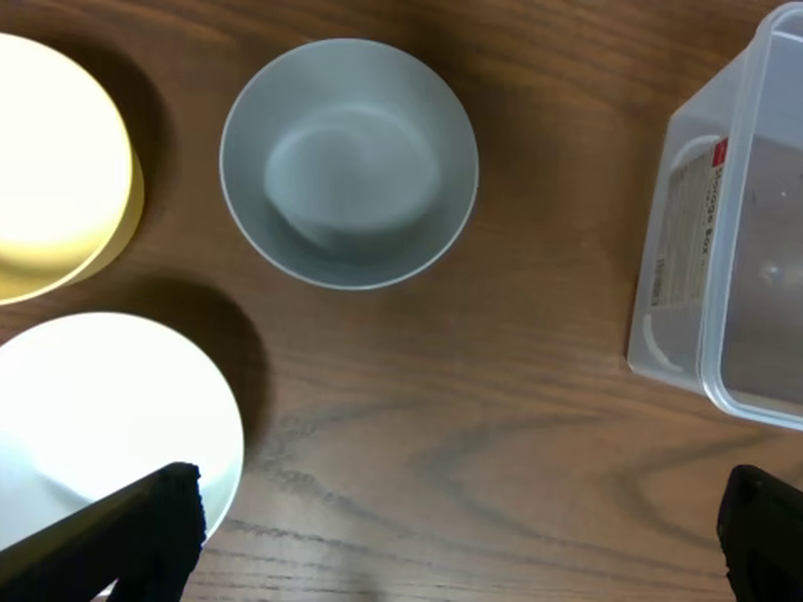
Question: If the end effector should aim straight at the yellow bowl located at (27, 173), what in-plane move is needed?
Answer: Left by 21.6 cm, up by 1.1 cm

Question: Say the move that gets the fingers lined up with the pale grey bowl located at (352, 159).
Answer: Left by 5.5 cm, up by 1.1 cm

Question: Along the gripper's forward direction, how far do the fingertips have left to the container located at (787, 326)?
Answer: 22.4 cm

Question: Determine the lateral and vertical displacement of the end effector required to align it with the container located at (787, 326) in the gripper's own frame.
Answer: Right by 20.8 cm, down by 8.9 cm

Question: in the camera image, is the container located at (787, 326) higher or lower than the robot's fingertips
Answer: Higher

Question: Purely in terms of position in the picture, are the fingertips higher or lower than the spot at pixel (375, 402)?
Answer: Lower

